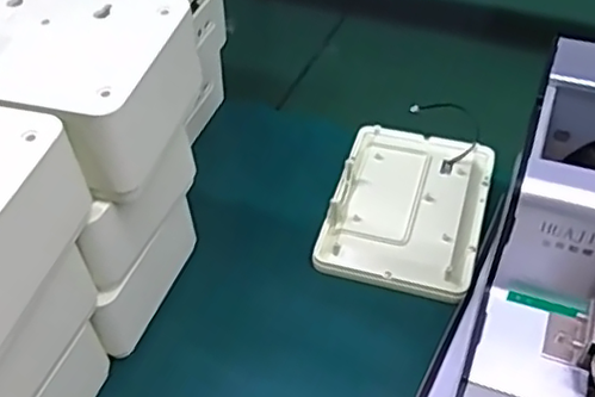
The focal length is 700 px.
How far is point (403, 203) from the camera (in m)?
0.467
